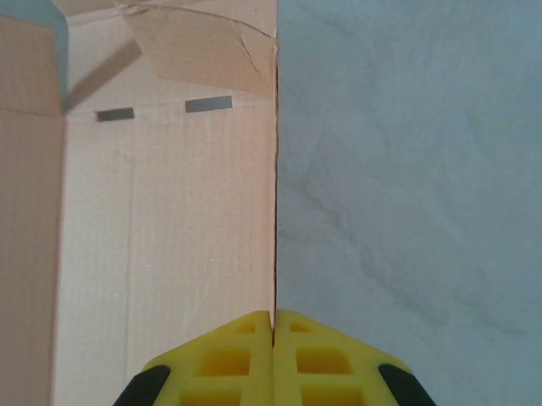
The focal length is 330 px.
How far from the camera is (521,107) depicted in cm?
29.1

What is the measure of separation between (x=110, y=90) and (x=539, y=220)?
1.153 feet

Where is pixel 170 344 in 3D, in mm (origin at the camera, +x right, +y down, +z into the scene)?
(-46, 67, 158)

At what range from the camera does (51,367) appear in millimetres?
152

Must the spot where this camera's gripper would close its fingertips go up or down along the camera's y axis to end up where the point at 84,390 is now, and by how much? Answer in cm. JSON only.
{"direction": "down", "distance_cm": 5.1}

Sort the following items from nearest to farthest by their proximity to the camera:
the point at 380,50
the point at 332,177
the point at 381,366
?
1. the point at 381,366
2. the point at 332,177
3. the point at 380,50

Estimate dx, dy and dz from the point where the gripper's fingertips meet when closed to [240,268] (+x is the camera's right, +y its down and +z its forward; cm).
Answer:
(-1.4, -0.4, 6.6)

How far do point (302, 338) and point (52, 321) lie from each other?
13.6 cm

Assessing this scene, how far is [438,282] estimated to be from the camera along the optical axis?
0.240 metres

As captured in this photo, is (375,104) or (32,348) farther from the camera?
(375,104)

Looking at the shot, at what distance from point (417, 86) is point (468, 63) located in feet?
0.212

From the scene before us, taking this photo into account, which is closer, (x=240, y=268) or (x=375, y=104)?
(x=240, y=268)

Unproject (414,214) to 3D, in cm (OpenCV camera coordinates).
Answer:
(10.4, 0.7, 23.4)

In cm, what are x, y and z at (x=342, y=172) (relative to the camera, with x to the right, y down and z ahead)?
(4.8, -2.0, 21.1)

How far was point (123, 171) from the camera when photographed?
16.3cm

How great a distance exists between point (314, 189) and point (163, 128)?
0.093m

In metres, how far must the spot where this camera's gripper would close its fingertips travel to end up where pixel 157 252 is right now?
0.088

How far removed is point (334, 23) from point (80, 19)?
149 mm

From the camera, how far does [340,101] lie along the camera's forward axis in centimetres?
21.4

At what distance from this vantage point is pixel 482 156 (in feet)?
0.875

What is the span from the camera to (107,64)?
6.47 inches

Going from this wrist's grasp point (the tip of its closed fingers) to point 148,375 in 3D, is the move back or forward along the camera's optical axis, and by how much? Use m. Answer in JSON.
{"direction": "back", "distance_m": 0.032}

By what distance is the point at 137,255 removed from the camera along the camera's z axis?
6.29 inches

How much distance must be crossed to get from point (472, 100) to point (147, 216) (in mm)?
262

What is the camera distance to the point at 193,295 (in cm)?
15.9

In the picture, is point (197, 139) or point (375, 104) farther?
point (375, 104)

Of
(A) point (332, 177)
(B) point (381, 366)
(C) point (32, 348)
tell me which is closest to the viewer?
(B) point (381, 366)
